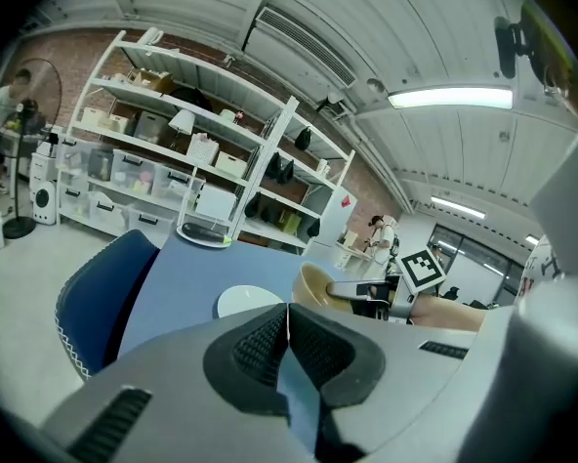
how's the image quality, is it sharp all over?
No, it's a bit soft overall, with wide-angle distortion and dark corners.
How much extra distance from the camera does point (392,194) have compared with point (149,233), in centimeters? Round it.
by 252 centimeters
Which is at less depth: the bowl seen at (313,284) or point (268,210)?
The bowl seen at (313,284) is closer.
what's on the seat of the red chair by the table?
The chair is blue, not red.
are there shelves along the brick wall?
Yes, white ones.
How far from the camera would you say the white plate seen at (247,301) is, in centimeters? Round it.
Around 28 centimeters.
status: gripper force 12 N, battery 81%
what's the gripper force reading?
The gripper force is 12 N.
